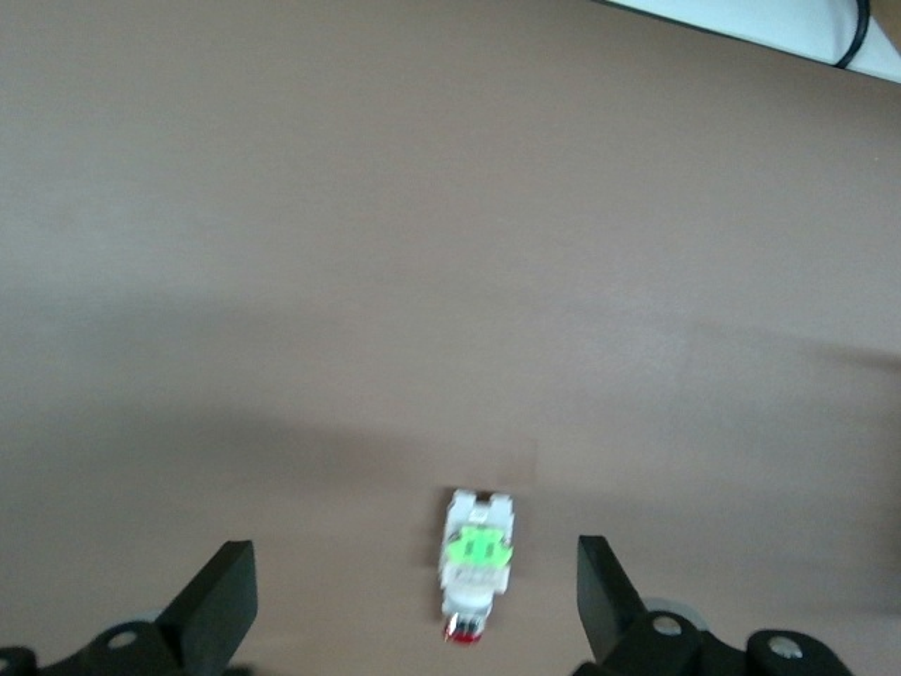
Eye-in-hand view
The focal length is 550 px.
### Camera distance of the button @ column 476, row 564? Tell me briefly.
Around 30.7 centimeters.

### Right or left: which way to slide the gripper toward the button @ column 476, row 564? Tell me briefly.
Right.

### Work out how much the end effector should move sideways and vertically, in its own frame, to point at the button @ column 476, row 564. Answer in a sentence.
Go 2.2 centimeters right and 7.4 centimeters down.

